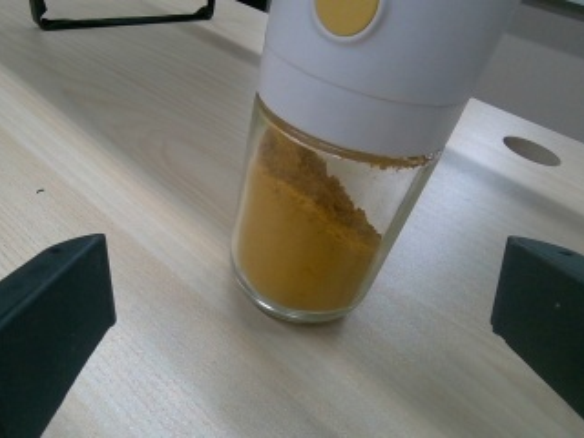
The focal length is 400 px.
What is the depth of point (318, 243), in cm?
11.6
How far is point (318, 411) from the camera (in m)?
0.12
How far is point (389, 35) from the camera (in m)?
0.08
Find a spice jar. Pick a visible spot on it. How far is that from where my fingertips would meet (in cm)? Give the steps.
Where the fingertips would meet: at (296, 249), depth ~ 11.2 cm
Spice jar: at (373, 62), depth ~ 8.1 cm
Ahead = object depth - fingertip depth = 8.1 - 11.2 = -3.1 cm
Right of the fingertips ~ 1.3 cm
Down from the fingertips ~ -4.0 cm
Straight-line distance = sqrt(ahead**2 + right**2 + down**2) = sqrt((-3.1)**2 + 1.3**2 + (-4.0)**2) = 5.2 cm
